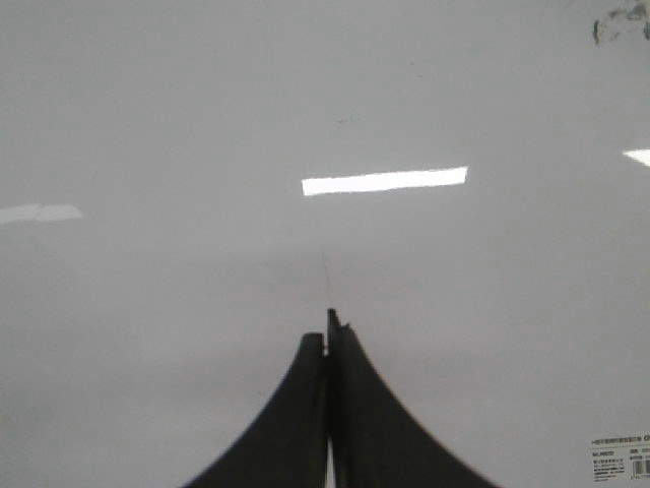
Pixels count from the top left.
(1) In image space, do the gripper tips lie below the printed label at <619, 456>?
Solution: No.
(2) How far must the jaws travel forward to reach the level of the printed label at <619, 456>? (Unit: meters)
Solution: The printed label at <619, 456>: 0.13 m.
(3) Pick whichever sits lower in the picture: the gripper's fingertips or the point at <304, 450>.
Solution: In the picture, the point at <304, 450> appears lower than the gripper's fingertips.
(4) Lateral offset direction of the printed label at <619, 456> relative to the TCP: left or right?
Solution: Easy: right.
